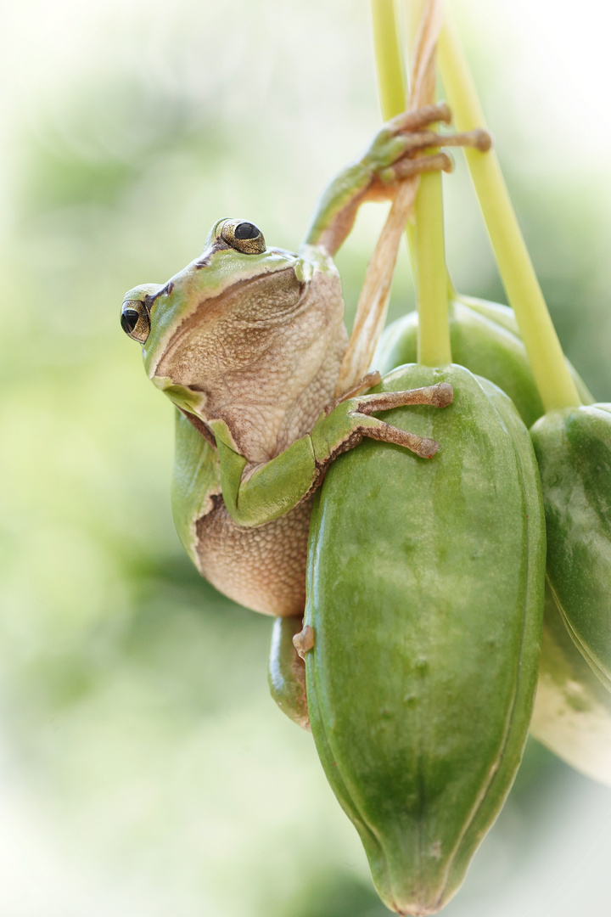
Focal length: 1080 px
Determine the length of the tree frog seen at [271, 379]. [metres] approx. 0.054 m
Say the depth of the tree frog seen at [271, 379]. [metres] approx. 0.118 m
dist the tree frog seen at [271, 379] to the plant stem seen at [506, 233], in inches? approx. 1.2 in
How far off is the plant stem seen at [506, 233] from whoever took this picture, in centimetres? approx. 11.4 cm
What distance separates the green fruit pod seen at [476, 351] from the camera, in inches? approx. 4.8 in
